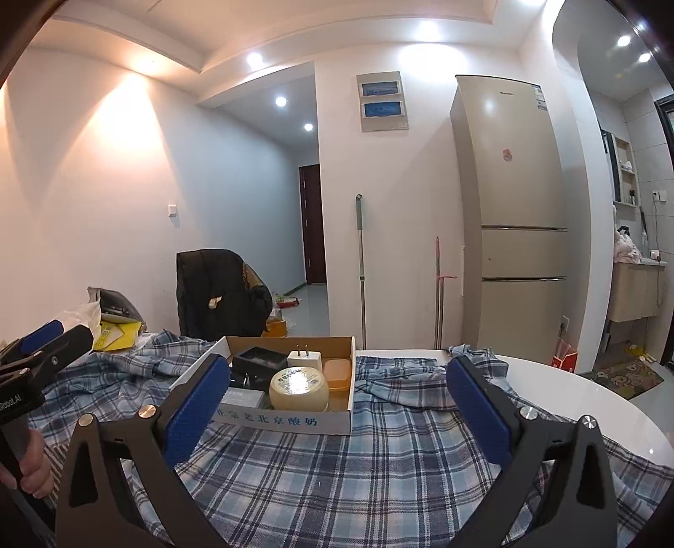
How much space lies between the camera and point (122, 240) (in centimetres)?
133.9

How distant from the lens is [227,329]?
146.3cm

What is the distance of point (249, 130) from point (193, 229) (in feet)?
5.49

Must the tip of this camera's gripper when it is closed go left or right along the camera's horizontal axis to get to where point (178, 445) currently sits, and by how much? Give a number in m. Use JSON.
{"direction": "left", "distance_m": 0.052}

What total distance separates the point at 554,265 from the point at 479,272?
431 millimetres

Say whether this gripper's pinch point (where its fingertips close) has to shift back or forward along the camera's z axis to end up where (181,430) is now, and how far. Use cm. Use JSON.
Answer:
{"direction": "back", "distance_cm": 6.6}

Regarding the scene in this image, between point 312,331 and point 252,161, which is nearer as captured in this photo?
point 312,331

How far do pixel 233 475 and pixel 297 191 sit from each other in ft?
15.10

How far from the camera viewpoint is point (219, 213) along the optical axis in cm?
243.8

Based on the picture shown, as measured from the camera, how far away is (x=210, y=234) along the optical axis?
7.603 ft

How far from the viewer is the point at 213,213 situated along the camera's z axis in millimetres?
2346

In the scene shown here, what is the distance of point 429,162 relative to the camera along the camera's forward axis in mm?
1481

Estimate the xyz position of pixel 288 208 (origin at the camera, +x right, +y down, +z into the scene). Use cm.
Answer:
(-76.6, -117.6, 404.9)

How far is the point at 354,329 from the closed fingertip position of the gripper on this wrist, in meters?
1.72

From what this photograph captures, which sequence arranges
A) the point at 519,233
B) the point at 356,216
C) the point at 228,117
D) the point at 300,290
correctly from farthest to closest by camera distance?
1. the point at 300,290
2. the point at 228,117
3. the point at 356,216
4. the point at 519,233

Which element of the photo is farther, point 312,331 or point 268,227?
point 268,227

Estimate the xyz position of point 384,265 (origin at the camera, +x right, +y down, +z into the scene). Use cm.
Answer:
(32.1, -10.3, 168.5)

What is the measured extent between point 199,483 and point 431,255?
1.65 metres

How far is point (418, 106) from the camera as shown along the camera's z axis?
1406 mm

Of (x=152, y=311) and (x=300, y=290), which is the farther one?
(x=300, y=290)

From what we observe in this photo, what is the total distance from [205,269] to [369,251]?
41.85 inches

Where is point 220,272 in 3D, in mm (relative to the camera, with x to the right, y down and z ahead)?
(-709, -52, 1476)

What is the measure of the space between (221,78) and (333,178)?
4.952 ft

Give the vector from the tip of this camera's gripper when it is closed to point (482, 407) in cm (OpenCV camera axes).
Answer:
(5.0, 0.7, -5.8)

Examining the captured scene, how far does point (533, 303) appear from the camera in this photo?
1.02m

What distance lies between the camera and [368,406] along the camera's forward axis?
0.30 metres

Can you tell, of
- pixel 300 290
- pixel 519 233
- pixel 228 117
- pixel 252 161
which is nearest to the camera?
pixel 519 233
